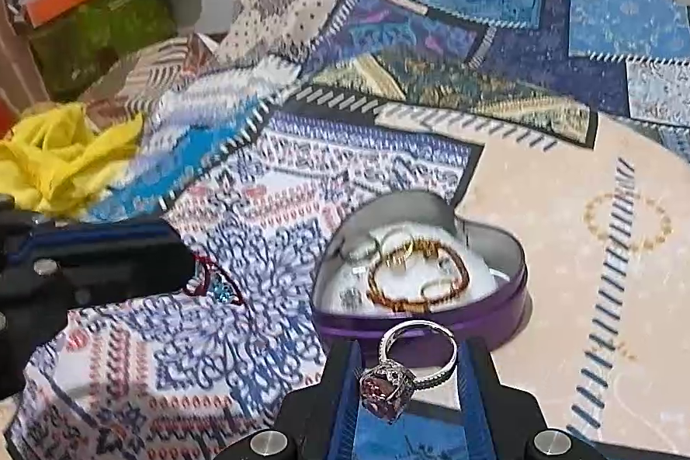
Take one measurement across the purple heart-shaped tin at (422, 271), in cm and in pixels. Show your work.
Physical size ≈ 9.7 cm
Endpoints: (314, 280), (526, 264)
Size in the image = √((526 − 314)² + (280 − 264)²) = 213 px
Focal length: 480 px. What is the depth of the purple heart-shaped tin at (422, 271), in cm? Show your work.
Depth = focal length × physical size ÷ size in the image = 480 × 9.7 ÷ 213 = 21.9 cm
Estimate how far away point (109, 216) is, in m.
0.34
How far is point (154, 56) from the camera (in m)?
1.06
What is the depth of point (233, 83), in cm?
60.0
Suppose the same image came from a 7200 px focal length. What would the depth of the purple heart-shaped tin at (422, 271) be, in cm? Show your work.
Depth = focal length × physical size ÷ size in the image = 7200 × 9.7 ÷ 213 = 327.9 cm
